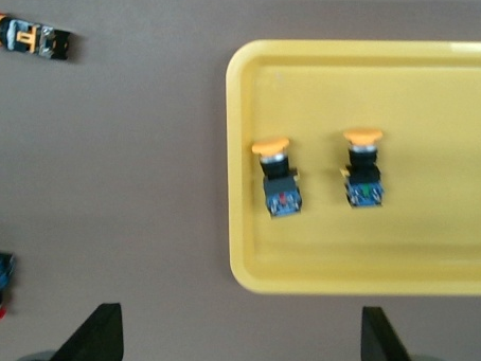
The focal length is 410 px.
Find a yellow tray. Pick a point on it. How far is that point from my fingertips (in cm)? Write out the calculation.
Where the fingertips would meet: pixel (246, 317), depth: about 16.4 cm
Yellow tray: pixel (440, 230), depth: about 45.8 cm
Ahead = object depth - fingertip depth = 45.8 - 16.4 = 29.4 cm
Right of the fingertips: about 19.7 cm
Down from the fingertips: about 1.0 cm
Total distance = sqrt(ahead^2 + right^2 + down^2) = sqrt(29.4^2 + 19.7^2 + 1.0^2) = 35.4 cm
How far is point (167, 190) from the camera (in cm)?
45.1
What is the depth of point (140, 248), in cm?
46.8
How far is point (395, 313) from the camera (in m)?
0.483
